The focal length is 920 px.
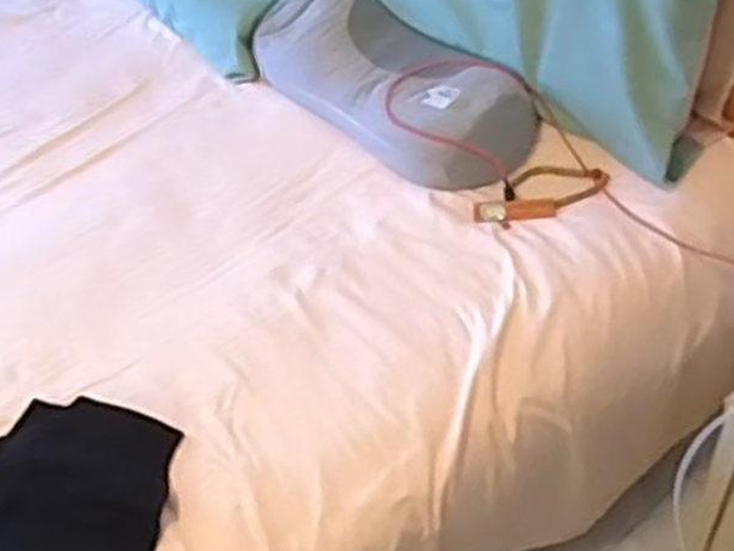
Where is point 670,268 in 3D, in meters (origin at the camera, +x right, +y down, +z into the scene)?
(0.387, -0.008, 1.150)

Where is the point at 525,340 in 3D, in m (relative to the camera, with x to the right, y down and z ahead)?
(0.192, 0.078, 1.103)

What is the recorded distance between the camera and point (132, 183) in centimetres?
137.4

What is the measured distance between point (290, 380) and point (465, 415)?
0.711ft

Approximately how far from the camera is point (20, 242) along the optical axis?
1.328 meters

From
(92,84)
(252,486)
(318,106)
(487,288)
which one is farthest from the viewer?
(92,84)

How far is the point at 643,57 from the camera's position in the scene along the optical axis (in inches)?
43.48

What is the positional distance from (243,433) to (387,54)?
64.3cm

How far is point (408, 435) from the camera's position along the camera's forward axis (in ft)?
3.450

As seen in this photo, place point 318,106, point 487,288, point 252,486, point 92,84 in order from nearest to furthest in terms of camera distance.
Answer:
1. point 252,486
2. point 487,288
3. point 318,106
4. point 92,84

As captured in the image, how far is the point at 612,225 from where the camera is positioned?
1.188 metres

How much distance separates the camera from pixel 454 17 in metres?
1.347

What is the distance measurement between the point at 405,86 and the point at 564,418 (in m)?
0.528

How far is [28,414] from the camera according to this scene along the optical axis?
1.150 metres

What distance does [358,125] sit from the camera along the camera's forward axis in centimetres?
134.2

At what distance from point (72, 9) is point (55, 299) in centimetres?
68.8

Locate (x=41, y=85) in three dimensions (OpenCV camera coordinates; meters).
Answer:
(-0.542, -0.318, 1.563)

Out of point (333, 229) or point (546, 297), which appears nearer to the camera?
point (546, 297)

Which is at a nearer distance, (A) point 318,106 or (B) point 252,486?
(B) point 252,486

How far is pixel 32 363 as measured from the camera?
3.950ft

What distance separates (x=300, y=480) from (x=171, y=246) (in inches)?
15.93

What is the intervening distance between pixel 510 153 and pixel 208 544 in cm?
64.1
